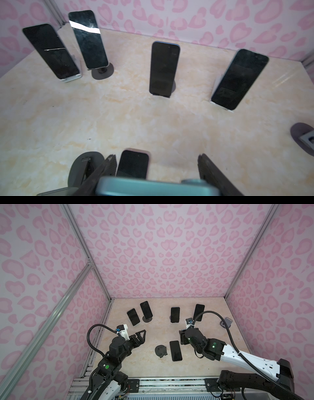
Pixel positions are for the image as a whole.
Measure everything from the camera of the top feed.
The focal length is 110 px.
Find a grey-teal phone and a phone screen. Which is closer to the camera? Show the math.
Grey-teal phone: at (153, 186), depth ≈ 5.9 cm
Phone screen: at (85, 27), depth ≈ 31.6 cm
Depths: 5.9 < 31.6
Closer to the camera: grey-teal phone
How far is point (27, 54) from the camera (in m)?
0.528
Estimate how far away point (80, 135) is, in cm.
30.3
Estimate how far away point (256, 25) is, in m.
0.422
